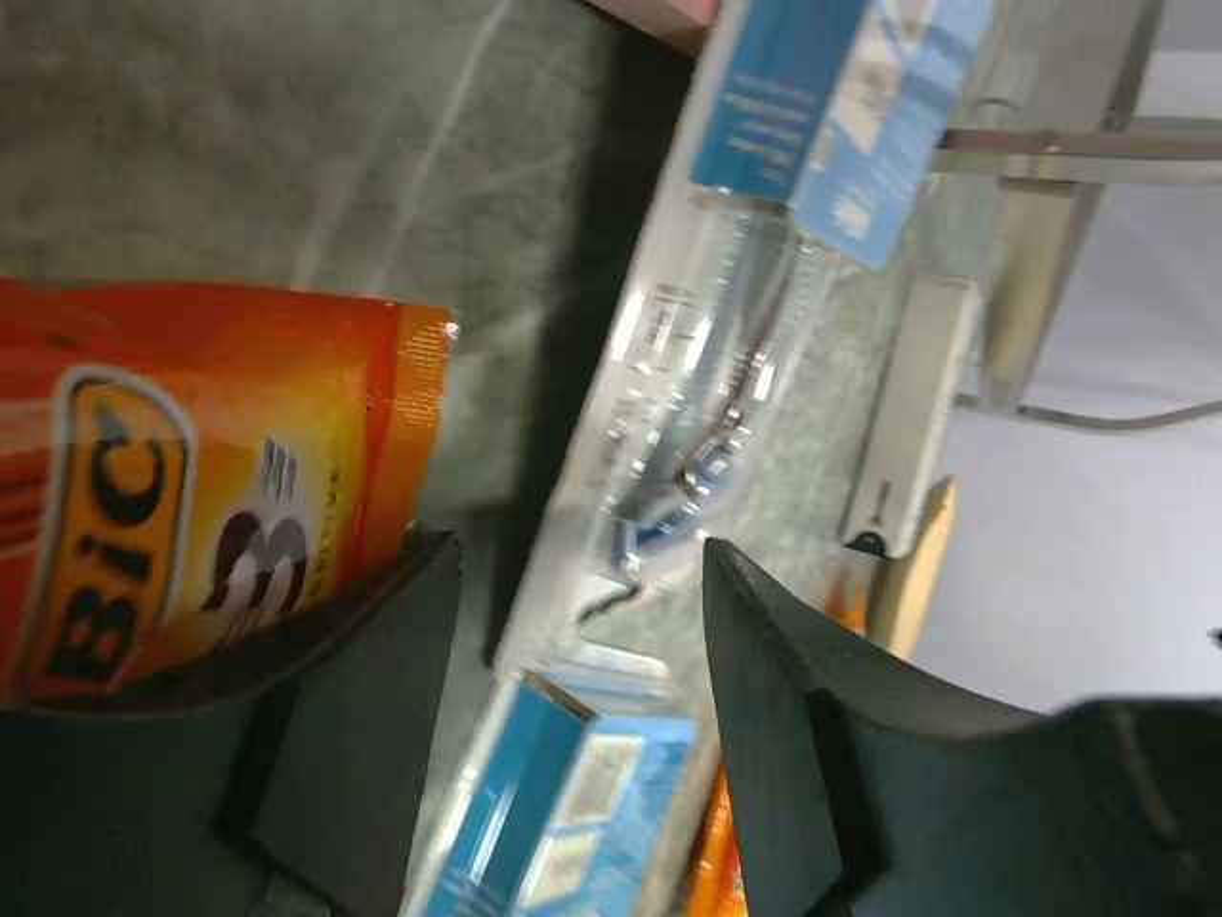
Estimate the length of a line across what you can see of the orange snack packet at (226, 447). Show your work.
Real size ≈ 4.6 cm
Endpoints: (226, 285), (226, 644)
Size in the image = 644 − 285 = 359 px
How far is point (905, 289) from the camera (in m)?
0.431
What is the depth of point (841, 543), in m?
0.455
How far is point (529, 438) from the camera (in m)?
0.168
